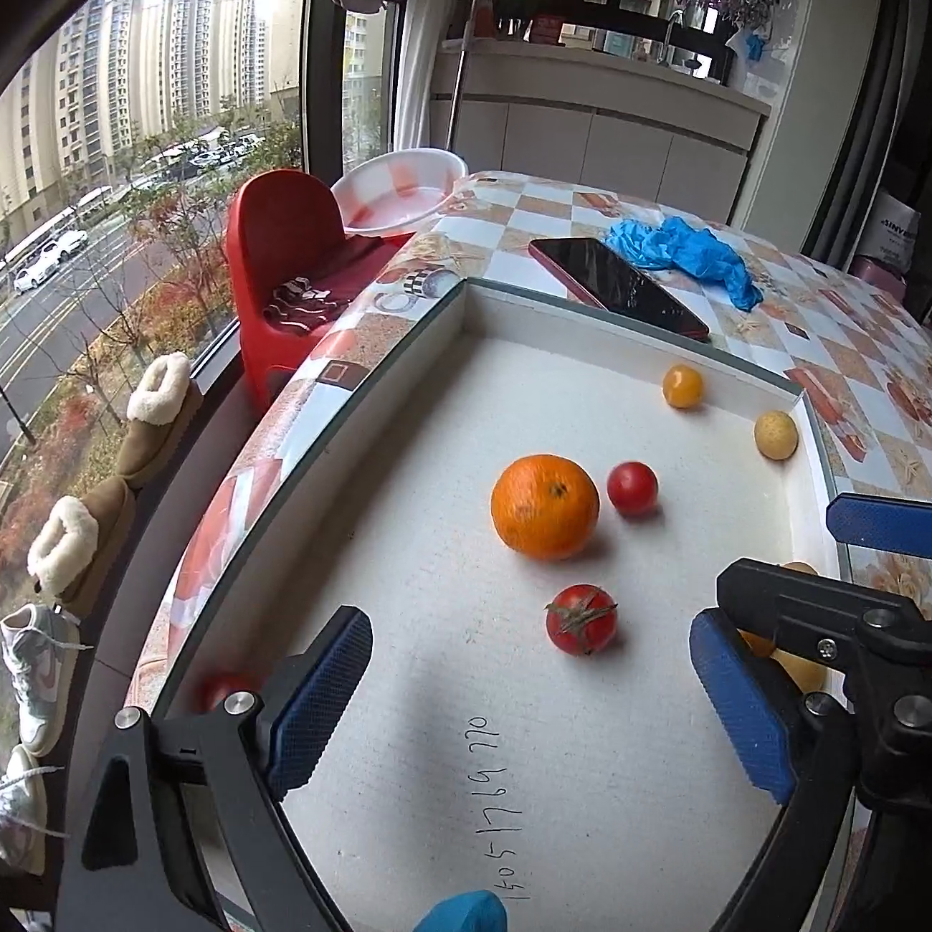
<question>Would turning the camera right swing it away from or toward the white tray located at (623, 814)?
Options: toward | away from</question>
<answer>toward</answer>
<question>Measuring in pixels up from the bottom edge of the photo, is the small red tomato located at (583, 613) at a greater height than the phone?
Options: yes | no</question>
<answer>no</answer>
